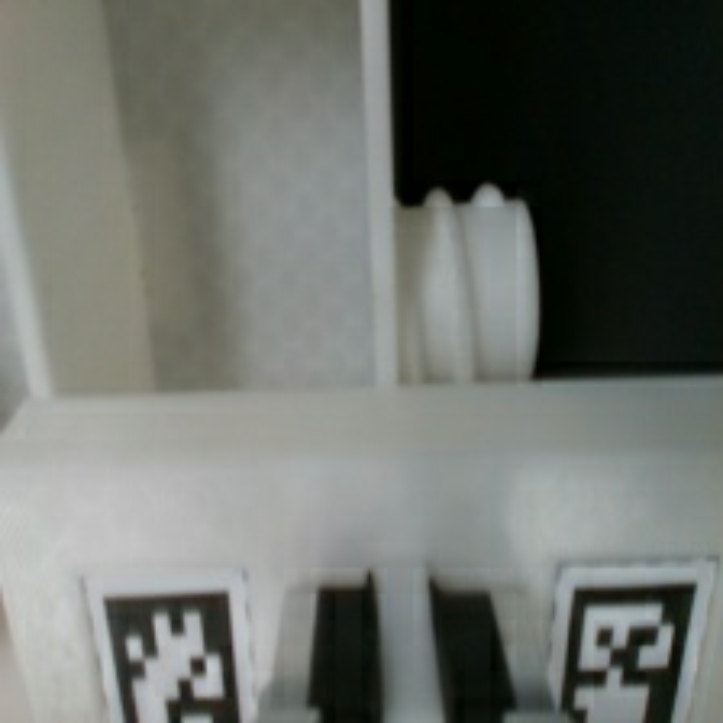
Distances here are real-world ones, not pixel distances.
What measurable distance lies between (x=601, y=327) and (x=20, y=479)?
122mm

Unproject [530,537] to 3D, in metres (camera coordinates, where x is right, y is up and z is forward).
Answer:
(0.022, -0.014, 0.069)

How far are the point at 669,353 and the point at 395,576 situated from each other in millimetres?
96

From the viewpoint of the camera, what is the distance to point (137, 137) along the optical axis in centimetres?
11.8

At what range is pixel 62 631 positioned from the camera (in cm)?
7.3

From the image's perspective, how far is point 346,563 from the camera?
7.0 cm

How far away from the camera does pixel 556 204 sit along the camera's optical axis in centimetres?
12.2

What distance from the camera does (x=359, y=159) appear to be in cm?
12.0

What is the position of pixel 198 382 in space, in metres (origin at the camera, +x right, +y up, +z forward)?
(-0.044, -0.004, 0.134)

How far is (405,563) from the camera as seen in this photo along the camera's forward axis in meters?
0.070

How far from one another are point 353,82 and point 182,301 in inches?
2.06

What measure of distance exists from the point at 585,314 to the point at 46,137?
12.0cm

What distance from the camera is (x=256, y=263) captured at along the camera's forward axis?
4.94 inches

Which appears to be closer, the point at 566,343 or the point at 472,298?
the point at 472,298

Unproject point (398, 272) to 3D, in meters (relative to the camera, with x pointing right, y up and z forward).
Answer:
(0.006, 0.008, 0.088)

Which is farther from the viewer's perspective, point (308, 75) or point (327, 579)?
point (308, 75)

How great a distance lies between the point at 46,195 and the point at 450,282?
7.2cm

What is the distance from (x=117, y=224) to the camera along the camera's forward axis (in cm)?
11.5

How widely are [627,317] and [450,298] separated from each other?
2.57 inches

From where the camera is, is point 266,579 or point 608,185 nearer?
point 266,579

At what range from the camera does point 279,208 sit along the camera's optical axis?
0.123 meters
